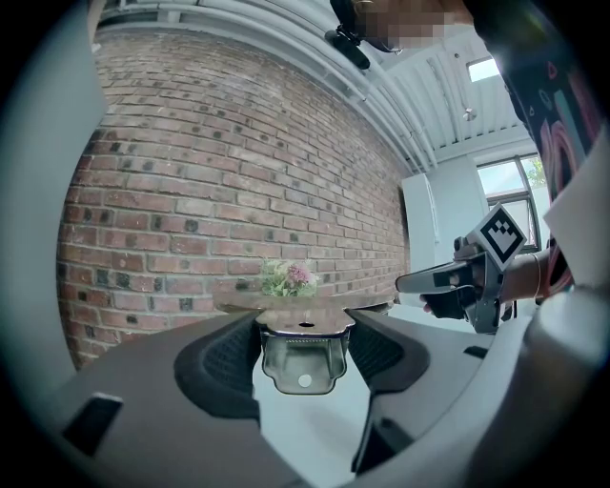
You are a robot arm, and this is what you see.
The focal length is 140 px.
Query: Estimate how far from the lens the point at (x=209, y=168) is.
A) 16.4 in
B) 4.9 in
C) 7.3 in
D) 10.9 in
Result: A
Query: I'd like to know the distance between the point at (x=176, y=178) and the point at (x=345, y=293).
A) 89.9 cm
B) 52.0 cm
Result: A
